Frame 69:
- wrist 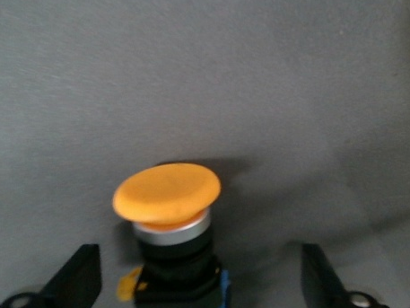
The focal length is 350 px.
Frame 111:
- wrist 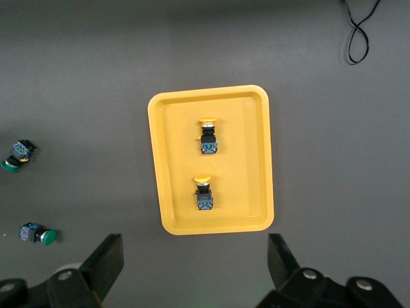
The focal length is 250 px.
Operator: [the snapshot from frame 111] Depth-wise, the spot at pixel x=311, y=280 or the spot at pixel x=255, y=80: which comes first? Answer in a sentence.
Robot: The spot at pixel x=311, y=280 sits closer.
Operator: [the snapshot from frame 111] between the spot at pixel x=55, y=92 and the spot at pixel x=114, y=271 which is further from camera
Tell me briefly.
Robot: Farther: the spot at pixel x=55, y=92
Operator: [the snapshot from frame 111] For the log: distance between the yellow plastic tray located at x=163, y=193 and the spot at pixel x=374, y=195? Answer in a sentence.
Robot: My estimate is 49.6 centimeters.
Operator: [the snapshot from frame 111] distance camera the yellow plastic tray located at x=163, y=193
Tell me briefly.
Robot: 58.7 centimeters from the camera.
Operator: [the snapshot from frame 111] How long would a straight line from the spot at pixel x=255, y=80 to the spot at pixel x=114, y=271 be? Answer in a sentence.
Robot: My estimate is 50.1 centimeters.
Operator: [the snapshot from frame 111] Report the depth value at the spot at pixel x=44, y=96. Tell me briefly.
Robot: Somewhere near 59.3 centimeters.
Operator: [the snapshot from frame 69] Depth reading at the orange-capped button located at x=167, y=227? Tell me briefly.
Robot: Somewhere near 12.2 centimeters.
